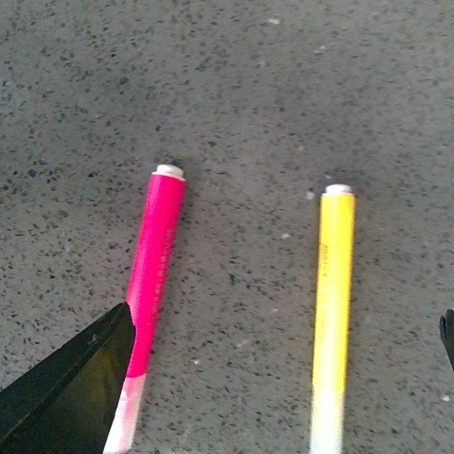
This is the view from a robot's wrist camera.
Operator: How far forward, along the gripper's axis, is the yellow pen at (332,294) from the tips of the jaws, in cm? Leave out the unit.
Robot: 6.3
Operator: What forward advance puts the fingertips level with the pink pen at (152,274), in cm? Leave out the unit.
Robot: 6.2
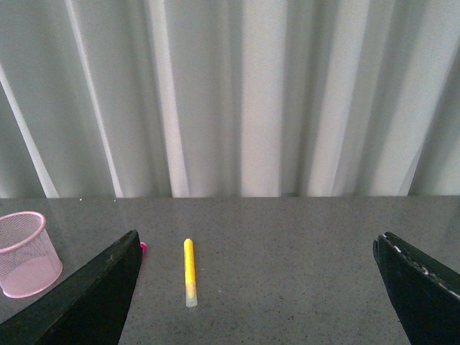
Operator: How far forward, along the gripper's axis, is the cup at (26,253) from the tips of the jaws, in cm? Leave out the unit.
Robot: 20.6
